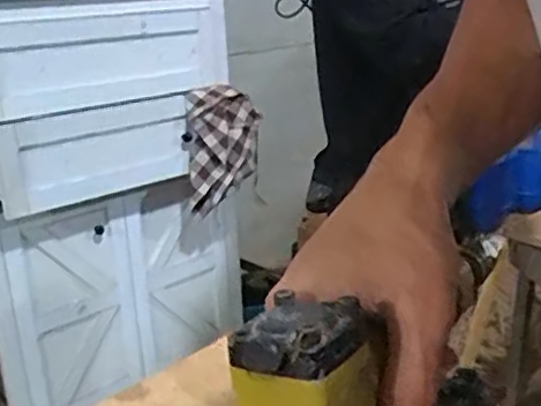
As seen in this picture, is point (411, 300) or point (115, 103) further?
point (115, 103)

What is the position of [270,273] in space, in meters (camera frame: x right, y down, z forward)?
(0.000, 0.259, 2.389)

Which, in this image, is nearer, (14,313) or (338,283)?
(338,283)

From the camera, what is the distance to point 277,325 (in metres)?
0.228

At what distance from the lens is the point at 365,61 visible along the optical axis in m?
1.161

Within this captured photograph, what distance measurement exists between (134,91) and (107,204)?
11.56 inches

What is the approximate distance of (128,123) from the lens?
1604 mm

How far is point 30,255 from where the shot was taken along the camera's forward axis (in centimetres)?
156.4

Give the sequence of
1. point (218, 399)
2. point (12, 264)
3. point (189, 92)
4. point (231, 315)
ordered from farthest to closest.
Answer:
point (231, 315), point (189, 92), point (12, 264), point (218, 399)

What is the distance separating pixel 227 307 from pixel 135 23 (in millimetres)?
899

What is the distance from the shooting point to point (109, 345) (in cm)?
176.0

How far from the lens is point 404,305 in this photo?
0.825 ft

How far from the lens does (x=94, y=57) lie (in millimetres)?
1560

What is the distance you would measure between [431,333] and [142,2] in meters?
1.551

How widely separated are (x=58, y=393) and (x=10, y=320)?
0.248m

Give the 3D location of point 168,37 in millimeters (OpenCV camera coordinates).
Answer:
(-260, -424, 1681)

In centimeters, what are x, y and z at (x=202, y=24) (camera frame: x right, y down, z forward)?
(-18.2, -47.7, 176.2)

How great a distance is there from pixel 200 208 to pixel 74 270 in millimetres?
365

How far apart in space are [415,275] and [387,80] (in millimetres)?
942

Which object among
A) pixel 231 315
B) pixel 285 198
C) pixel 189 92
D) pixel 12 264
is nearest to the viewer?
pixel 12 264

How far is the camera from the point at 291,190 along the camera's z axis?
2608 millimetres

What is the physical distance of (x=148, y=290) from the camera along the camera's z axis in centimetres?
181.3

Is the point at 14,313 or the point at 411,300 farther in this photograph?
the point at 14,313
